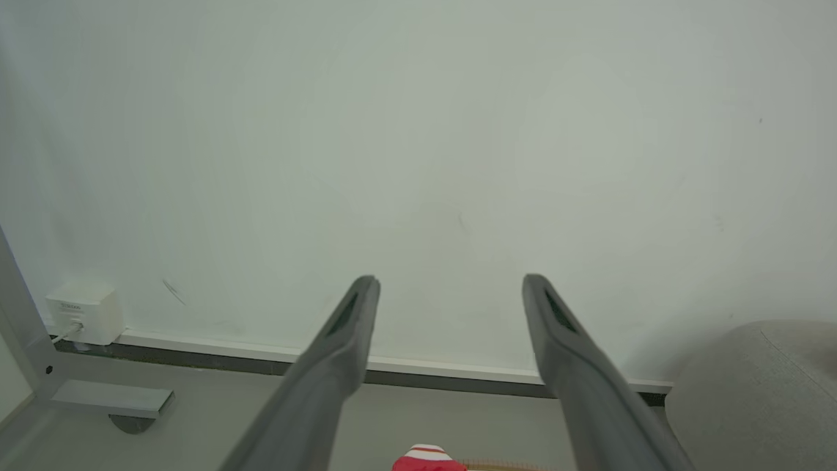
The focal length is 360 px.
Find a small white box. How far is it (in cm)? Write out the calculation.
Position in the image: (82, 311)
Edges: (54, 321), (120, 306)
Apparent size = √((120 − 54)² + (321 − 306)²) = 68 px
Physical size ≈ 10.4 cm
Depth = focal length × physical size / apparent size = 360 × 10.4 / 68 = 55.1 cm
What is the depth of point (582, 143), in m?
0.512
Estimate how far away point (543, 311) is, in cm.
9.0
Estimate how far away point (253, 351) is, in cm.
66.0
